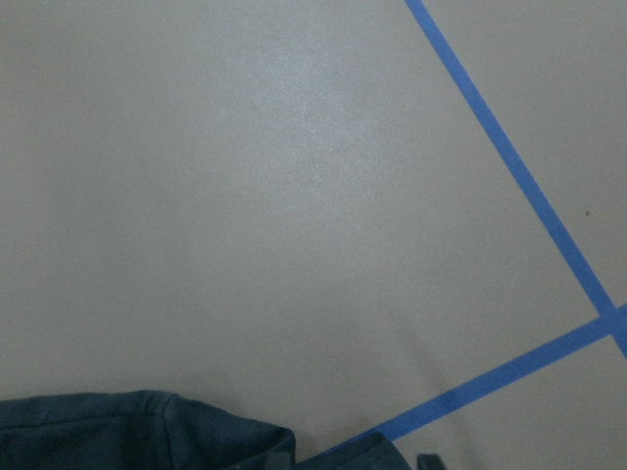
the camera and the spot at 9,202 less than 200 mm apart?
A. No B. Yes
A
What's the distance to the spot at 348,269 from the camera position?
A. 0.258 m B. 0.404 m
A
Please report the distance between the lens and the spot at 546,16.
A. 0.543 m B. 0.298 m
B
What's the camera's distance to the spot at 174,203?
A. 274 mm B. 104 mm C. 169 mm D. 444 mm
A
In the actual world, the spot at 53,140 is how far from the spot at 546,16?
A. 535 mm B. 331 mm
B
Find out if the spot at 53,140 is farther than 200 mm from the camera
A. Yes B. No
A
